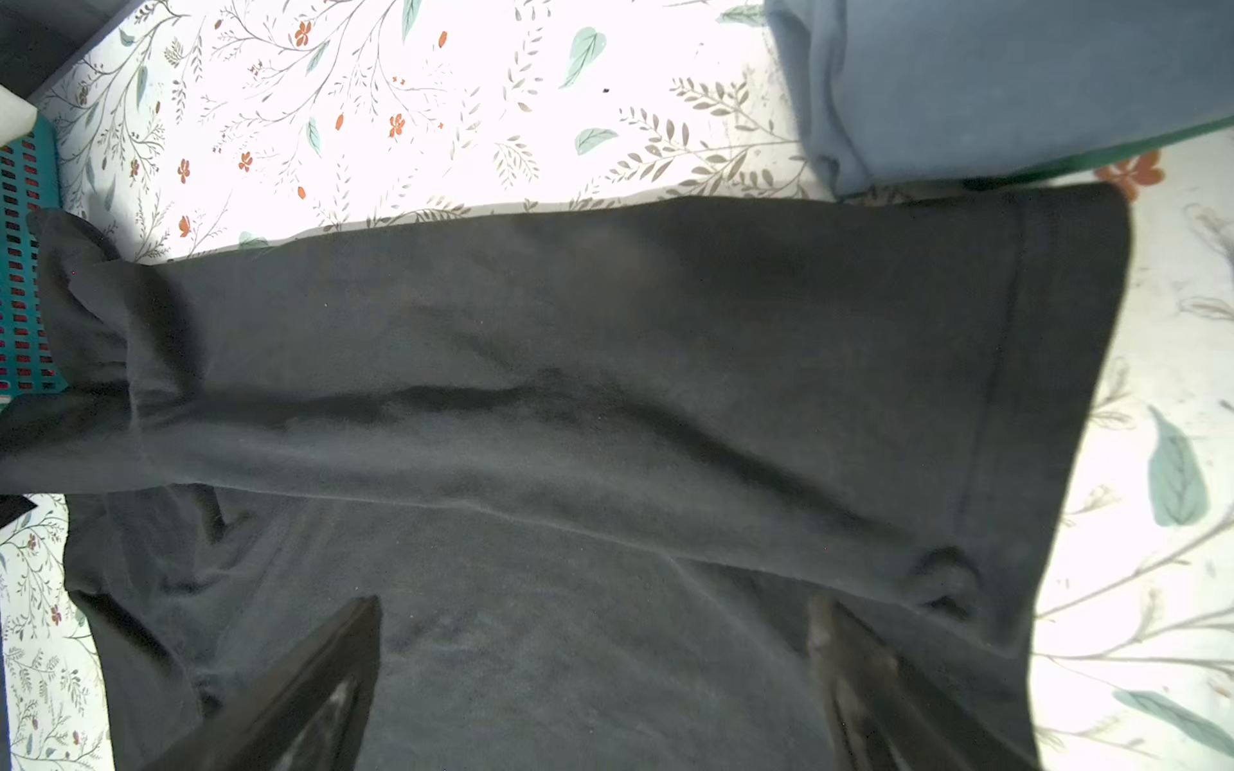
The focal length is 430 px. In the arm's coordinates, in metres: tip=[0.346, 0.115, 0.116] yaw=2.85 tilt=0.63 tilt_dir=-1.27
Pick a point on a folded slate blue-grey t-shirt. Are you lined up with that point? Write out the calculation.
Folded slate blue-grey t-shirt: pixel (1001, 87)
Where the gripper would land if it went straight down: (672, 517)
Gap right in the image: about 0.095 m
Gap up in the image: about 0.124 m
Image right, in the arm's axes = (cos(yaw), sin(yaw)) = (cos(2.85), sin(2.85)) = (-0.958, 0.287)
Image up, in the arm's axes = (-sin(yaw), cos(yaw)) = (-0.287, -0.958)
Move = gap right * image right + gap up * image up = 0.095 * (-0.958, 0.287) + 0.124 * (-0.287, -0.958) = (-0.127, -0.092) m
New position = tip + move = (0.346, 0.115) + (-0.127, -0.092) = (0.219, 0.023) m
Distance to move = sqrt((-0.127)^2 + (-0.092)^2) = 0.157 m
Lined up (within 0.02 m)? 0.157 >= 0.02, so no
